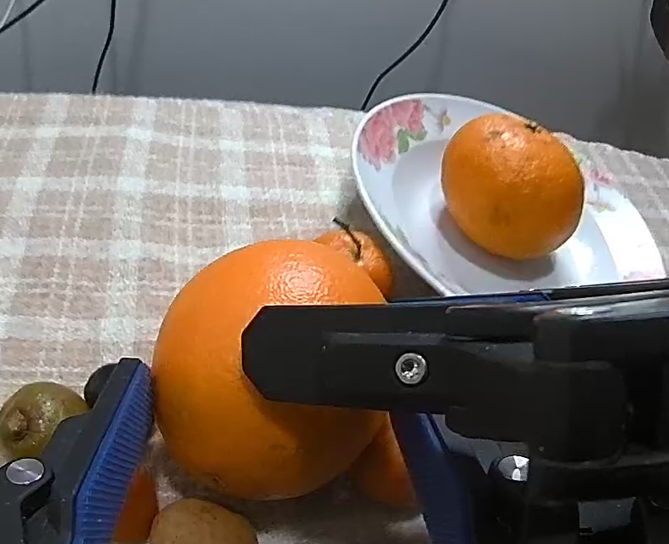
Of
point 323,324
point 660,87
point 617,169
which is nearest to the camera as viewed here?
point 323,324

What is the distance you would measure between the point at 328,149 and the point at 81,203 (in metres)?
0.136

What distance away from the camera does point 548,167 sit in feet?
0.706

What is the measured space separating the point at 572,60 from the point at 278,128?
1.312 ft

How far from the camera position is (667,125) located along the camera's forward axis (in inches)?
24.22

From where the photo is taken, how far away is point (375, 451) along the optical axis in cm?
14.3

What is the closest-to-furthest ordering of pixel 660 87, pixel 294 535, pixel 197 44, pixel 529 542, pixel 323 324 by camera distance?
pixel 529 542
pixel 323 324
pixel 294 535
pixel 197 44
pixel 660 87

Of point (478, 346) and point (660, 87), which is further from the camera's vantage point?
point (660, 87)

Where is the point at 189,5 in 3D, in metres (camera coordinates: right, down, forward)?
(-0.115, -0.218, 0.379)

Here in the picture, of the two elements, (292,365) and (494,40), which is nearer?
(292,365)

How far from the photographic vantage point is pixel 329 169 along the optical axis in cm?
26.9

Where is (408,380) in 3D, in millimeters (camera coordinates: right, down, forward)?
(11, 16, 76)

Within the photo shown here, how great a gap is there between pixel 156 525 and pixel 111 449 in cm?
5.3

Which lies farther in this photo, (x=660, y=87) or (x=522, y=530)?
(x=660, y=87)

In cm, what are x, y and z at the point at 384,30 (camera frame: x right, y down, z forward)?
(4.9, -21.7, 43.8)

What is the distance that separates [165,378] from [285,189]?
0.149m

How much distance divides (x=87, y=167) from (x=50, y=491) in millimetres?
185

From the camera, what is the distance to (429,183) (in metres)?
0.267

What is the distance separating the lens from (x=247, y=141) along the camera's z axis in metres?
0.268

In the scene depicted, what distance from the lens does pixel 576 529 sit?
0.065 metres

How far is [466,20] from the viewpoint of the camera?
1.459 ft

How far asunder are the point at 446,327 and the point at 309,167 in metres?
0.200

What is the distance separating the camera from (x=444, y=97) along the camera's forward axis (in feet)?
0.947
